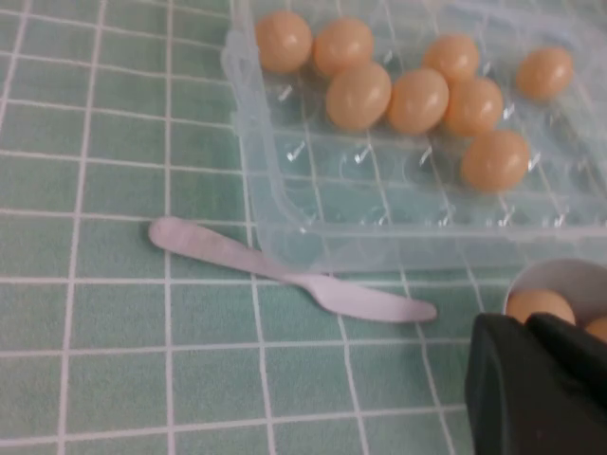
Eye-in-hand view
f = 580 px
Input: Find the distance between the spot at pixel (283, 169) and the camera. Use cm.
Output: About 37.1cm.
Input: Find the distance between the spot at pixel (329, 256) and the camera. Use cm.
Output: About 31.5cm.
Input: Find the distance between the spot at pixel (432, 196) and the camera. Use cm.
Output: About 39.3cm.
Input: Find the distance between the spot at pixel (168, 217) and the camera. Use cm.
Output: About 32.7cm.
Input: Find the distance between the spot at pixel (535, 91) and the camera. Use cm.
Output: About 47.8cm.
Input: Find the distance between the spot at pixel (478, 369) and the camera. Use cm.
Output: About 11.9cm.
